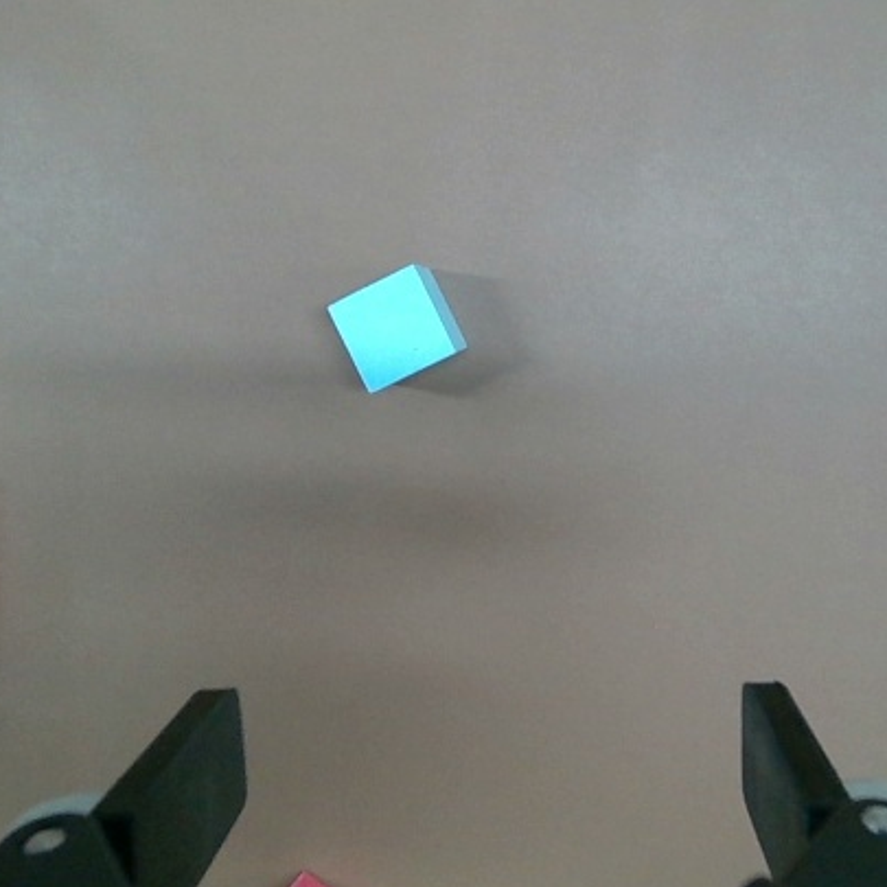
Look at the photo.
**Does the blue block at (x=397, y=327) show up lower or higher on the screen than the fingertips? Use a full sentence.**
The blue block at (x=397, y=327) is higher in the image.

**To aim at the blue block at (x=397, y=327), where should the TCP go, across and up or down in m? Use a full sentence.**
The end effector points straight at the blue block at (x=397, y=327) after shifting 0.077 m left and 0.055 m up.

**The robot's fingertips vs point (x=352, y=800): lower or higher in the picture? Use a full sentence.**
The robot's fingertips are higher in the picture.

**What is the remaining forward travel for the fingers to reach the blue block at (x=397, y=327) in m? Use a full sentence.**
Along where the gripper points, the separation between its tips and the blue block at (x=397, y=327) is 0.353 m.

